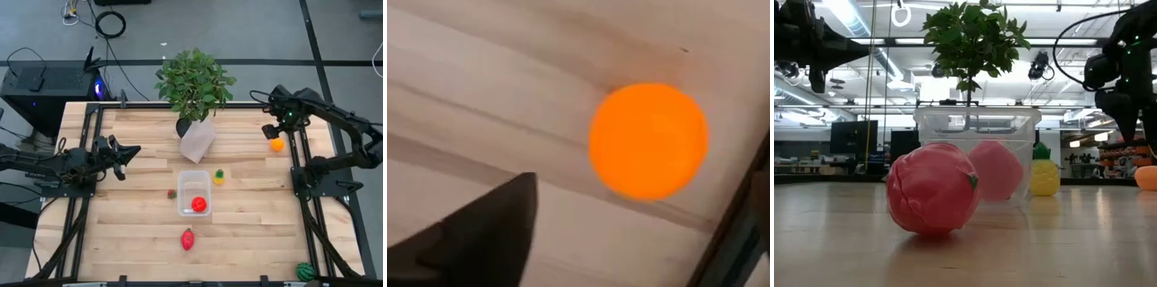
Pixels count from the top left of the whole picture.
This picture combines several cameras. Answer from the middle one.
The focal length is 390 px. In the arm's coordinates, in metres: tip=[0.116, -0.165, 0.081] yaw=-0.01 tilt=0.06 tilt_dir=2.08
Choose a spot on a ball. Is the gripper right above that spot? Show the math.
Ball: at (649, 140)
Spot straight below the gripper: (643, 126)
Gap right in the image ≈ 0.003 m
Gap up in the image ≈ -0.006 m
Image right, in the arm's axes = (cos(yaw), sin(yaw)) = (cos(-0.01), sin(-0.01)) = (1.000, -0.010)
Image up, in the arm's axes = (-sin(yaw), cos(yaw)) = (0.010, 1.000)
Move = gap right × image right + gap up × image up = 0.003 × (1.000, -0.010) + (-0.006) × (0.010, 1.000) = (0.003, -0.006) m
Goal = tip + move = (0.116, -0.165) + (0.003, -0.006) = (0.119, -0.171) m
Distance to move = √(0.003² + (-0.006)²) = 0.007 m
Lined up (within 0.02 m)? 0.007 < 0.02, so yes
